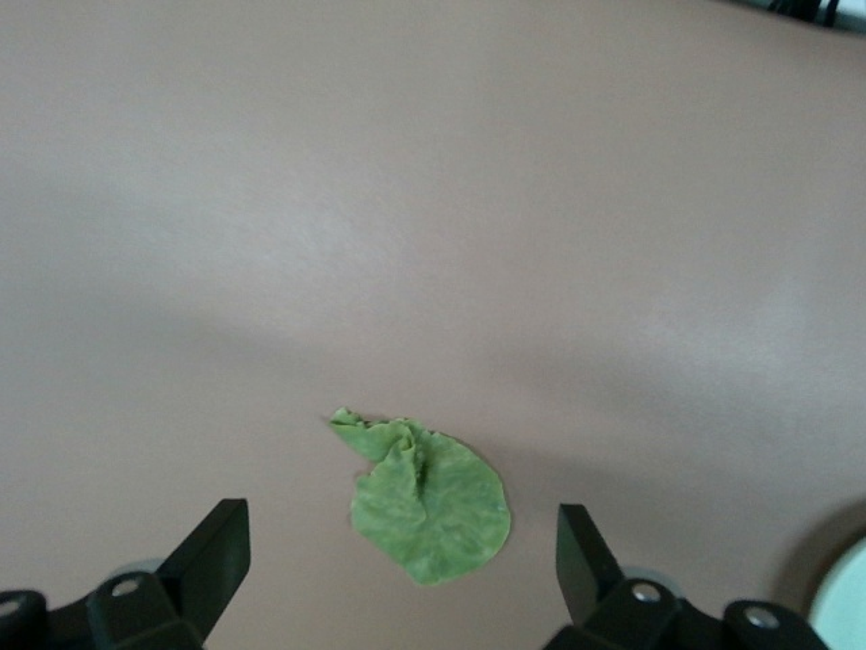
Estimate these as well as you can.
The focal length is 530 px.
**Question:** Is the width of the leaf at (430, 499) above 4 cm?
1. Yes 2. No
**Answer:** 1. Yes

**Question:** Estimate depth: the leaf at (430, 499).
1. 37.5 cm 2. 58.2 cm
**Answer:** 1. 37.5 cm

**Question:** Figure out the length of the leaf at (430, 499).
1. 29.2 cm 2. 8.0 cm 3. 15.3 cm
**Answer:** 3. 15.3 cm

